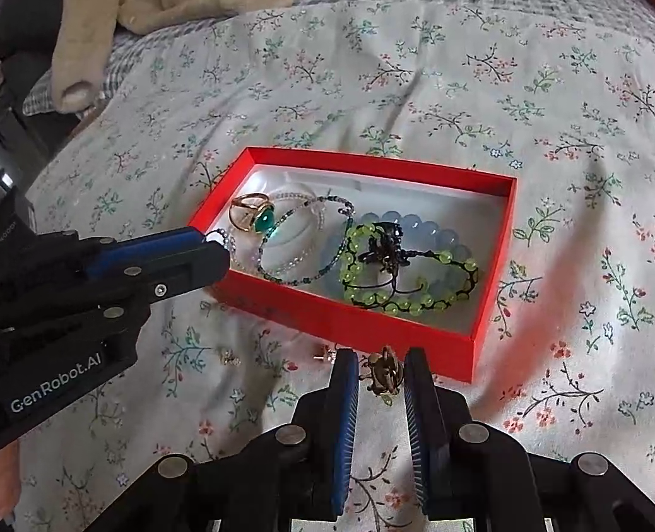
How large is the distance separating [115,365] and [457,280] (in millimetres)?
140

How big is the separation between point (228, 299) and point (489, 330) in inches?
6.21

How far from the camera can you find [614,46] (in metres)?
0.282

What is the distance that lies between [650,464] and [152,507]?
211mm

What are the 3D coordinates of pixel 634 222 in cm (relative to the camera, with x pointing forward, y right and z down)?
(19.7, 20.0, -2.9)

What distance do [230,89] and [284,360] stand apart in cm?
38.7

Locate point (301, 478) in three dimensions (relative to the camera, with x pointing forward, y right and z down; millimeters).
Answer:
(70, -6, 42)

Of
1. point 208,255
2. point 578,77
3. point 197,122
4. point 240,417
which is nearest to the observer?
point 208,255

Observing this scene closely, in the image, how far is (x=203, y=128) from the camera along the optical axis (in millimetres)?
388

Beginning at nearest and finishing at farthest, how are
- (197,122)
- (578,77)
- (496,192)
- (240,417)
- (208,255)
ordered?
(208,255)
(496,192)
(240,417)
(578,77)
(197,122)

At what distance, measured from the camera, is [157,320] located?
0.853 feet

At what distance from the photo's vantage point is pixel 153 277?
137 millimetres

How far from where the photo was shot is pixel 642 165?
0.726ft

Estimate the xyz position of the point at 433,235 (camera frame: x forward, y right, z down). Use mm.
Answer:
(188, 53, -15)

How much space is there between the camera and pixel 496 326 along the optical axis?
0.197 metres

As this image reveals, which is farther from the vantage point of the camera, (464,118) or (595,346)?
(464,118)

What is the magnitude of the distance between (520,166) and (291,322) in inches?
7.53

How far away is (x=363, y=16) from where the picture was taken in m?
0.396

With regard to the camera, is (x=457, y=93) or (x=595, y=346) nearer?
(x=595, y=346)

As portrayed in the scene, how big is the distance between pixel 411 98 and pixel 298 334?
9.42 inches

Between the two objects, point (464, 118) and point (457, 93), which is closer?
point (464, 118)

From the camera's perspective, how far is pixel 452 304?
0.162m

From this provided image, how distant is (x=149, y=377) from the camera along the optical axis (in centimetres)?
23.9
